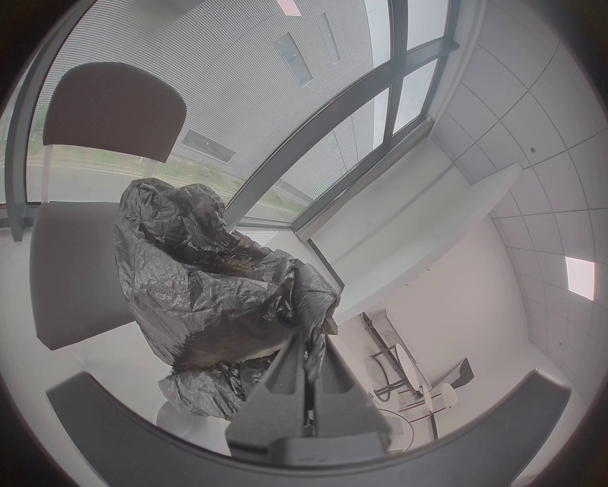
Okay, point (314, 99) versus point (417, 176): which one's closer to the camera? point (314, 99)
Distance, point (387, 265) to point (375, 295)? ~0.71 meters
Point (387, 265) — depth? ~2.06 meters
Is the camera closer to point (398, 342) than to point (375, 295)? Reply YES or NO. NO
Does the camera see point (261, 155) from a shorter distance than point (392, 224)? Reply YES or NO. YES
